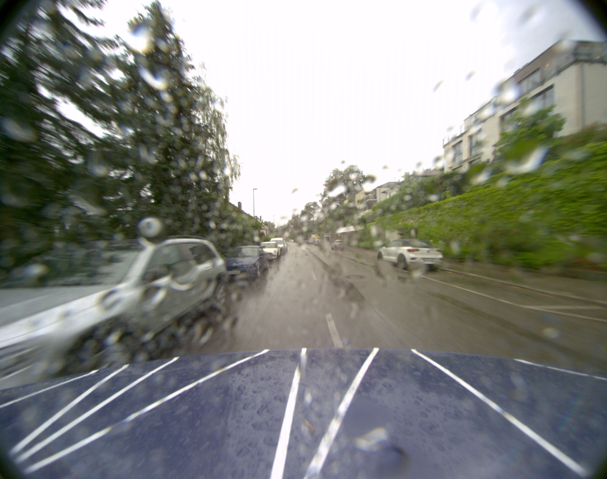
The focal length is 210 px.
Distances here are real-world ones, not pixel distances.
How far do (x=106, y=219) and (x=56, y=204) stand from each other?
1.25 meters

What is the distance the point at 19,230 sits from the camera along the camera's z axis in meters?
5.27

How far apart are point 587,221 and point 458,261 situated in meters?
4.96

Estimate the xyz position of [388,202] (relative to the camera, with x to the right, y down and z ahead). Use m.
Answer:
(10.01, -4.73, 25.56)

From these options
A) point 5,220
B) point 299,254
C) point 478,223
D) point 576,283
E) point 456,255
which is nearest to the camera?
point 5,220

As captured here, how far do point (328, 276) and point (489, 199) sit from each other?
34.2ft

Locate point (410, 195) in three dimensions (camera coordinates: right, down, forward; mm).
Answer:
(10395, -4499, 20897)

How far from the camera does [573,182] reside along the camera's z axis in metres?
8.26

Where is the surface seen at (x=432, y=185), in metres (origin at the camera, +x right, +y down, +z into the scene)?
(10.52, -4.61, 17.50)

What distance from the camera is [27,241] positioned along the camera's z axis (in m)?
6.39

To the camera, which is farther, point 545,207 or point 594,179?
point 545,207

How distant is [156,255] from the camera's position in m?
3.19

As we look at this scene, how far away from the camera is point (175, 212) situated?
1057 cm

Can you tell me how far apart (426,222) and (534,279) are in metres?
10.8

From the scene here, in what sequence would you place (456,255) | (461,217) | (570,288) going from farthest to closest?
(461,217) → (456,255) → (570,288)

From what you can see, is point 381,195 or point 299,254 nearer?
point 299,254

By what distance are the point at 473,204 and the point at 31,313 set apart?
57.1 feet

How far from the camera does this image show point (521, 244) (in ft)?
27.6

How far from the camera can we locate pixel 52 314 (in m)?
1.96

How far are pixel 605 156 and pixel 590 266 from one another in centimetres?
424

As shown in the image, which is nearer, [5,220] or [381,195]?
[5,220]

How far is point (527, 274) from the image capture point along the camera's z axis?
27.3 feet

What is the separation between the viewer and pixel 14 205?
206 inches
